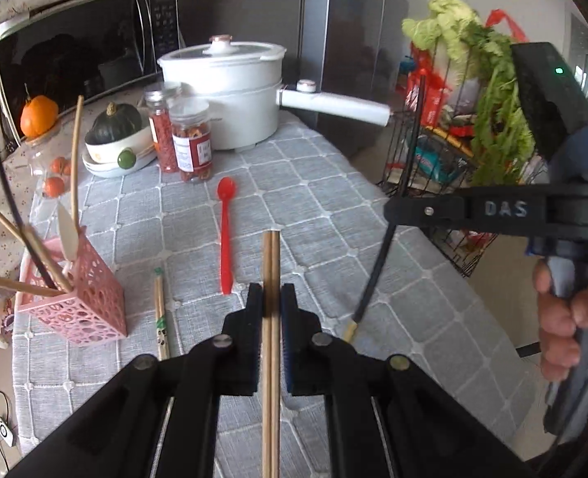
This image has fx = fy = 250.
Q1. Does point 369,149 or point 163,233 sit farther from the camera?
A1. point 369,149

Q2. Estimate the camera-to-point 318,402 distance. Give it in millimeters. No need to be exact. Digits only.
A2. 189

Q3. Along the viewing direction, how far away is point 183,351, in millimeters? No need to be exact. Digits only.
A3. 205

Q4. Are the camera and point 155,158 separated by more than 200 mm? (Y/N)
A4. Y

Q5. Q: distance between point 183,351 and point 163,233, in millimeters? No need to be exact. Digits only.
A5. 157

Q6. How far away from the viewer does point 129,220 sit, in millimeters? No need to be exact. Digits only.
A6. 299

